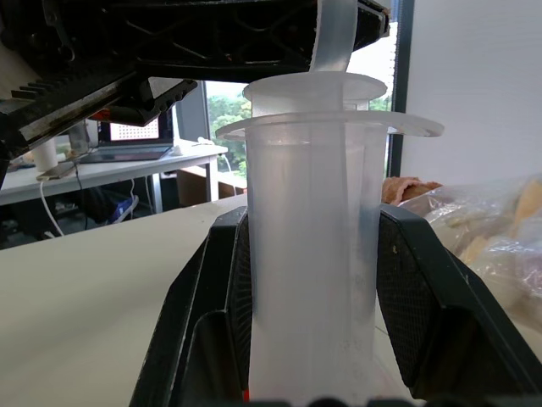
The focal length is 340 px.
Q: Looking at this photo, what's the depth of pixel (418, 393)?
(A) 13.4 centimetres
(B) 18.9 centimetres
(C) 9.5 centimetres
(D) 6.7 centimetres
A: D
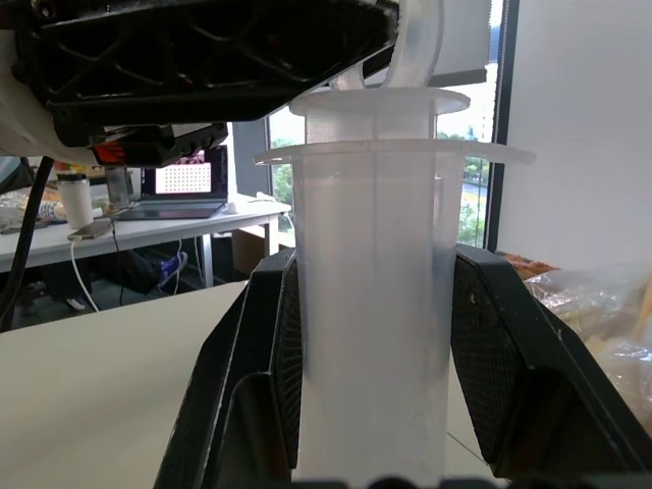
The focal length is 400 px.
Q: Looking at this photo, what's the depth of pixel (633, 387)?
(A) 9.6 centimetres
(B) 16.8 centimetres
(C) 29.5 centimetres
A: C
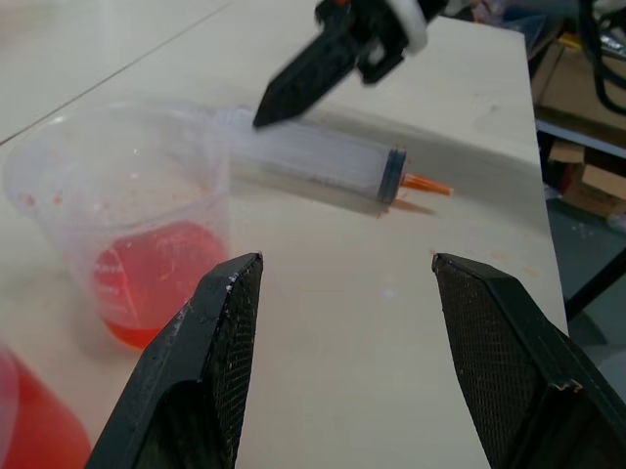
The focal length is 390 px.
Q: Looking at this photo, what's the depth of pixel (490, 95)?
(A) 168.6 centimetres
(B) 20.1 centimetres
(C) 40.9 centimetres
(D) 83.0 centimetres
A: C
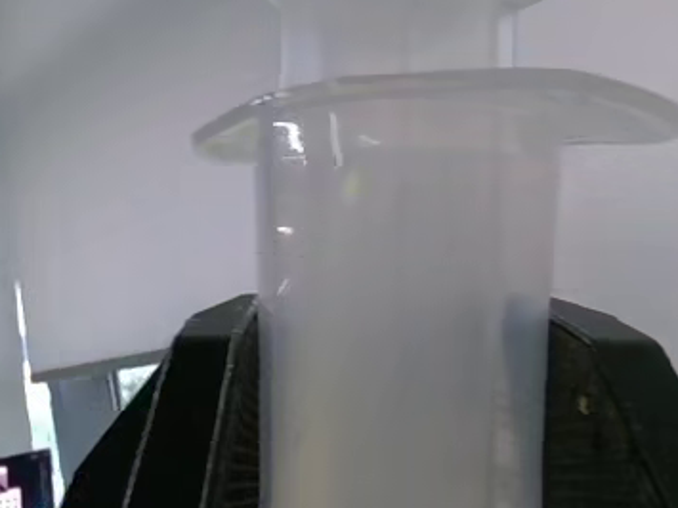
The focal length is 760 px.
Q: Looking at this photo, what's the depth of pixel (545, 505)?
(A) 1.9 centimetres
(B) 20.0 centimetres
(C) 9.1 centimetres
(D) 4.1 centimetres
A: C
